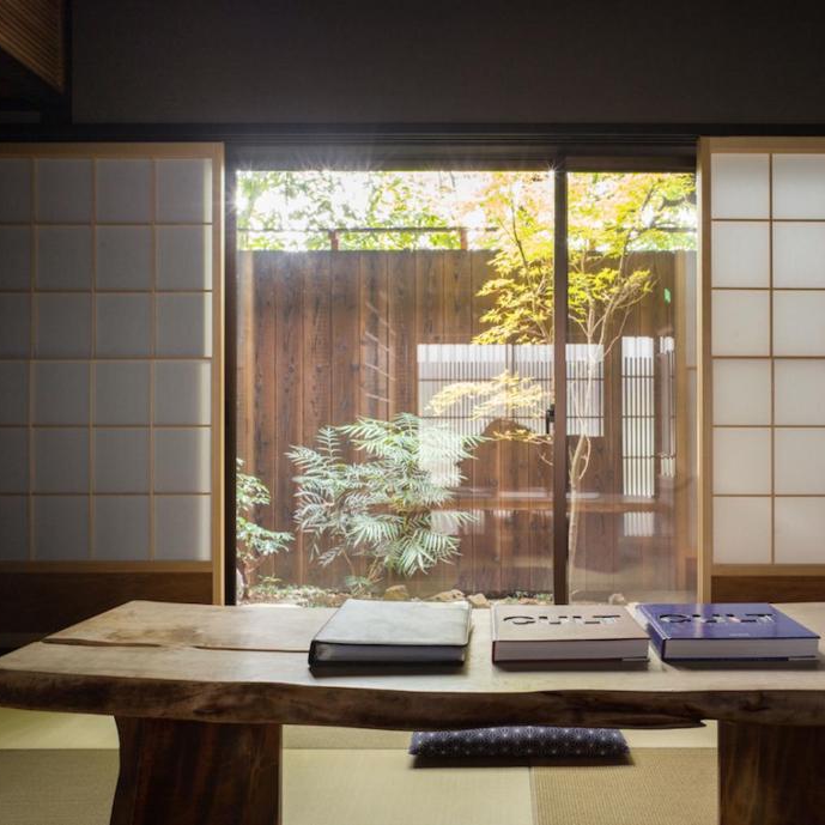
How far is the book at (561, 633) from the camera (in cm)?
131.6
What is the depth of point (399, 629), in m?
1.31
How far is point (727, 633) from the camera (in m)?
1.33
